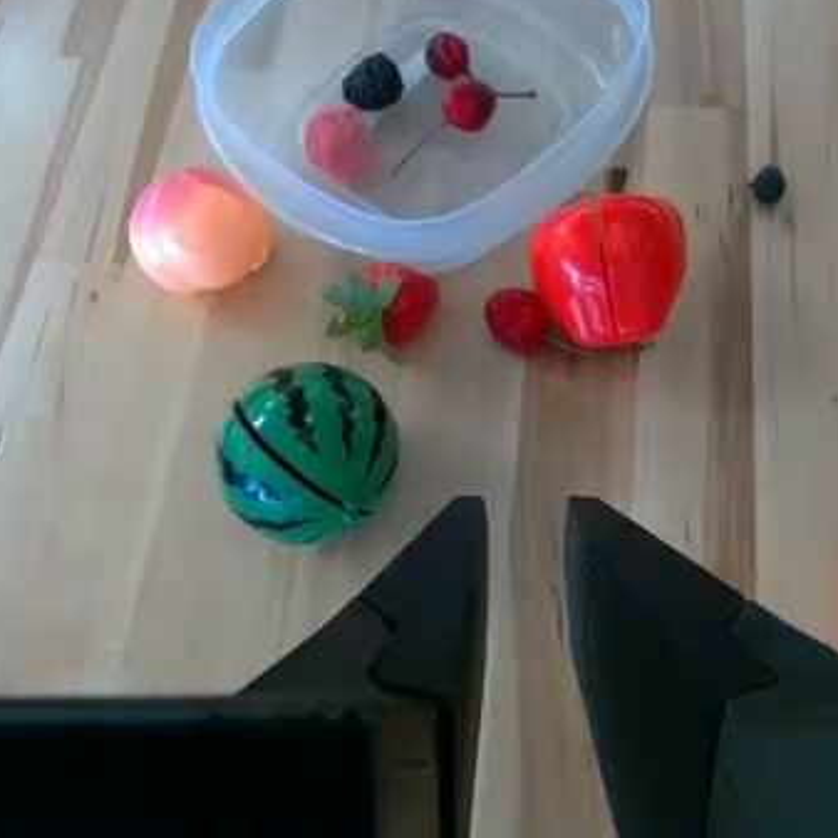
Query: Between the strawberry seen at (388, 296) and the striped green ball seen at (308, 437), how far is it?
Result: I'd say 7.6 cm.
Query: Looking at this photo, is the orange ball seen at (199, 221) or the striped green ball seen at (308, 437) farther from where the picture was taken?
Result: The orange ball, I'd say.
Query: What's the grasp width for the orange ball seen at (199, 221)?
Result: My estimate is 4.8 cm.
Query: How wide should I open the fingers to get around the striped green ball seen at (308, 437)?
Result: Best guess: 5.4 cm.
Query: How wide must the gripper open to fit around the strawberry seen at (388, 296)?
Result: I'd put it at 3.7 cm.
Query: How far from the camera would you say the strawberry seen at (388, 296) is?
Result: Around 30.4 cm.
